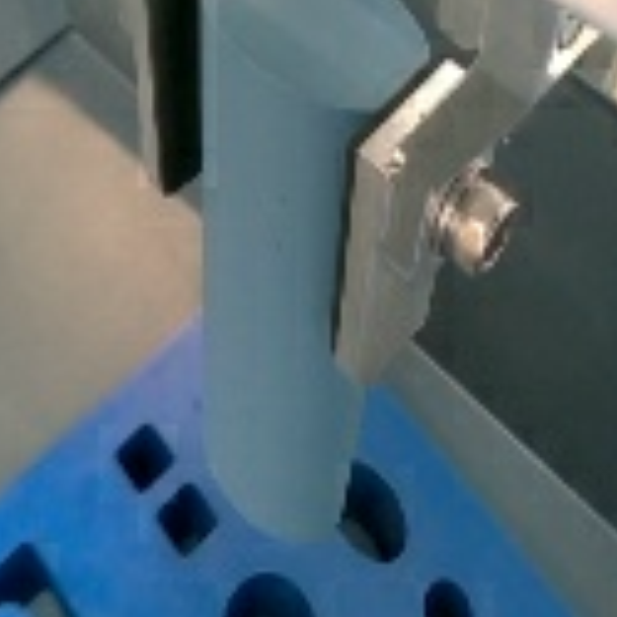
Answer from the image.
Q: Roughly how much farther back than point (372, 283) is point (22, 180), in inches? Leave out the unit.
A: 14.9
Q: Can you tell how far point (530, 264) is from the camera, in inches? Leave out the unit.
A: 16.4
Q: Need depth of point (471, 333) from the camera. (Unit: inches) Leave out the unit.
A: 17.8
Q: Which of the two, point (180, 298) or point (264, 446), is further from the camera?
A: point (180, 298)
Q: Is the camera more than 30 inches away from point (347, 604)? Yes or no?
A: No
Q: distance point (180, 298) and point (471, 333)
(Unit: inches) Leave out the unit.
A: 6.9
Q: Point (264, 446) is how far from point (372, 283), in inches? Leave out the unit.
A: 1.9
